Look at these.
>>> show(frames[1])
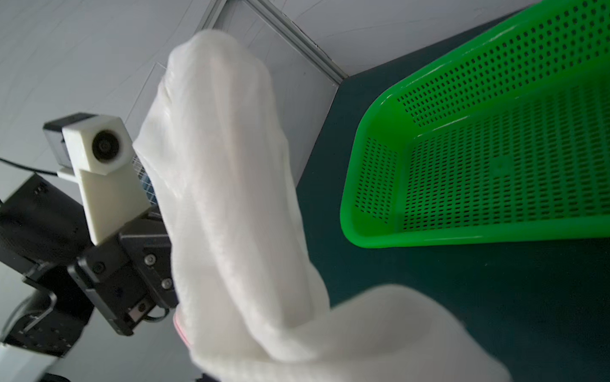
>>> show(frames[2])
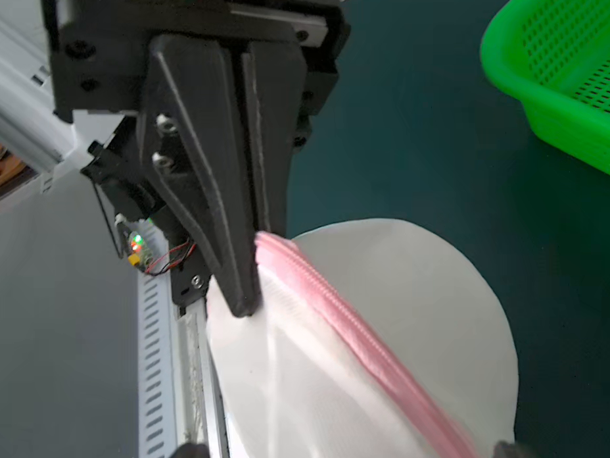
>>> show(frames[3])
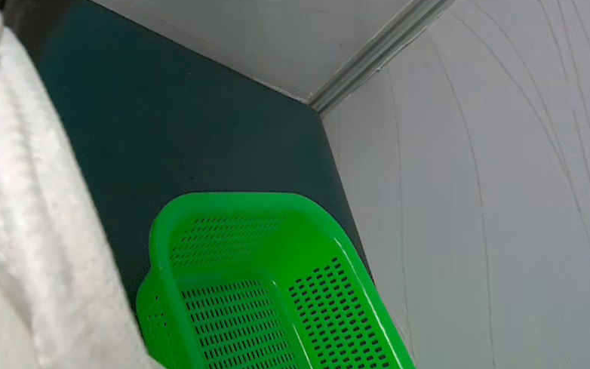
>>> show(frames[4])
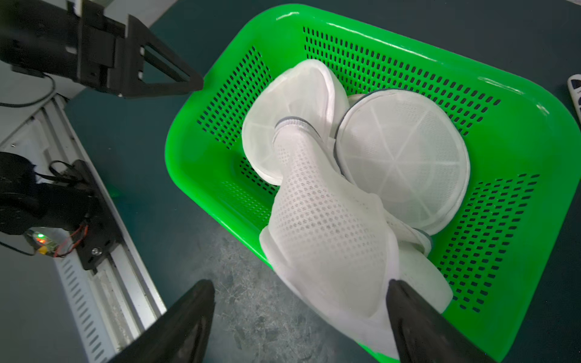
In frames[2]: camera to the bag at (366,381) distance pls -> The depth is 10.6 centimetres.
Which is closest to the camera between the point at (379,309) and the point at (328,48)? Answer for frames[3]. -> The point at (379,309).
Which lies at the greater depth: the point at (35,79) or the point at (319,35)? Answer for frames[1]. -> The point at (319,35).
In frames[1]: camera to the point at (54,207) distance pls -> Somewhere near 21.7 centimetres.
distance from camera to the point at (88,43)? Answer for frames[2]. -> It's 13.5 centimetres away.
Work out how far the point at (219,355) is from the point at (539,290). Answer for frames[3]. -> About 38.0 centimetres apart.
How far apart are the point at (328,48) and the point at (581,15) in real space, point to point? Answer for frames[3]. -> Looks like 31.7 centimetres.
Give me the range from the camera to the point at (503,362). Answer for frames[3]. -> 66.7 centimetres from the camera.
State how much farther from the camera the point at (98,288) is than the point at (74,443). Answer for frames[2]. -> I'd say 12.1 centimetres.
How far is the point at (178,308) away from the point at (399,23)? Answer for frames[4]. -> Around 47.0 centimetres.
